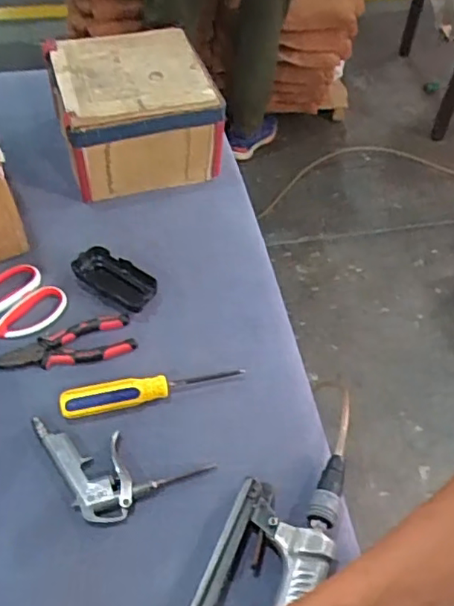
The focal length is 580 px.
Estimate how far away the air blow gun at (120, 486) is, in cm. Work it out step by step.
Opposite edges: (37, 435), (216, 467)
True size ≈ 18.3 cm
Size in pixels = sqrt((216 - 37)^2 + (467 - 435)^2) = 182 px
Distance from the camera = focal length * true size / size in pixels = 580 * 18.3 / 182 = 58.3 cm
